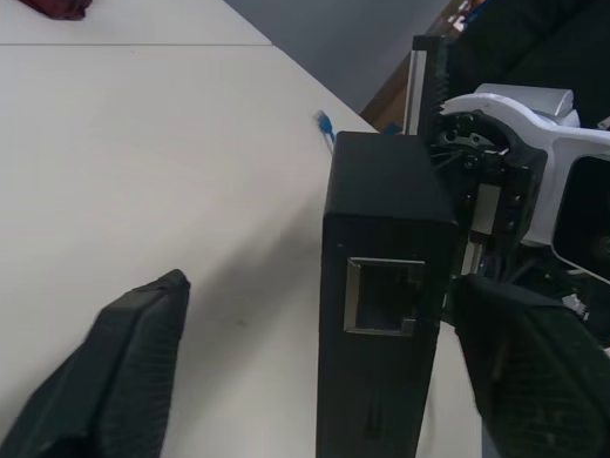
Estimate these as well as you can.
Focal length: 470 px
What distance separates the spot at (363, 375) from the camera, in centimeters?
9.2cm
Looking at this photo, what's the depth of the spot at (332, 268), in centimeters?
8.8cm
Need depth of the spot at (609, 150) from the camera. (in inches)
5.8in
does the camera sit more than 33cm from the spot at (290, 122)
yes
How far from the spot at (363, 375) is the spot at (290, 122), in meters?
0.401m
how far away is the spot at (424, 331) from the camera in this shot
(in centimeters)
8.6cm
